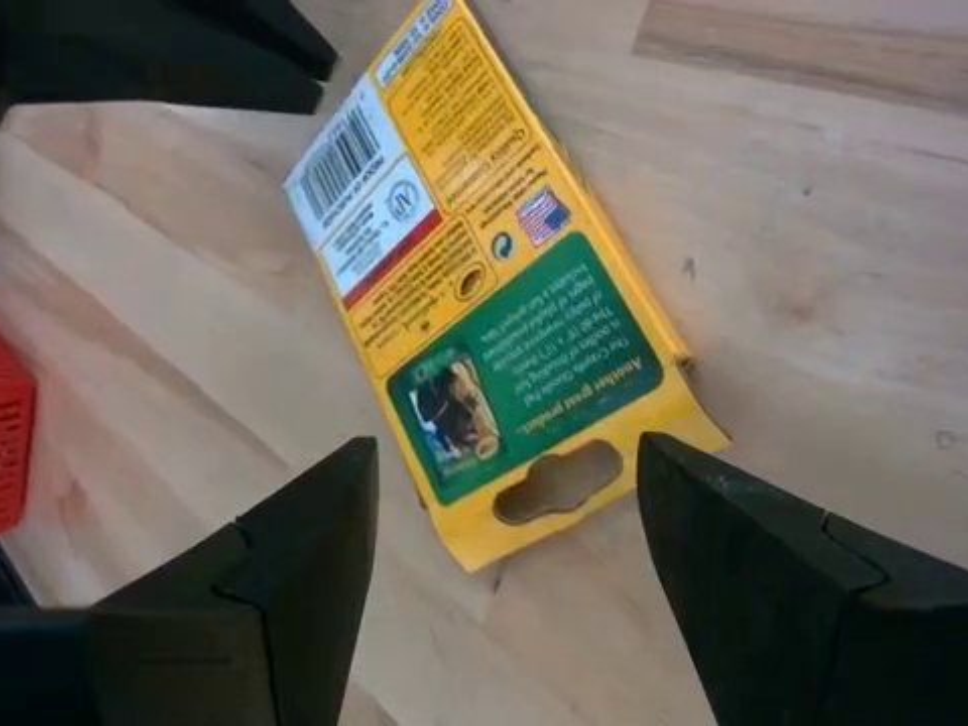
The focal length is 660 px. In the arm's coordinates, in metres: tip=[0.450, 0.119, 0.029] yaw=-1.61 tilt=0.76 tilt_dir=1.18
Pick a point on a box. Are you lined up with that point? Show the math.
Box: at (523, 349)
Where the gripper would land if lowered straight down: (589, 446)
Offset right in the picture ~ -0.016 m
Offset up in the picture ~ 0.017 m
Picture right, in the arm's axes = (cos(yaw), sin(yaw)) = (cos(-1.61), sin(-1.61)) = (-0.039, -0.999)
Picture up, in the arm's axes = (-sin(yaw), cos(yaw)) = (0.999, -0.039)
Move = offset right * picture right + offset up * picture up = -0.016 * (-0.039, -0.999) + 0.017 * (0.999, -0.039) = (0.018, 0.015) m
New position = tip + move = (0.450, 0.119) + (0.018, 0.015) = (0.468, 0.134) m
Length of the move = sqrt(0.018**2 + 0.015**2) = 0.023 m
Lined up (within 0.02 m)? 0.023 >= 0.02, so no
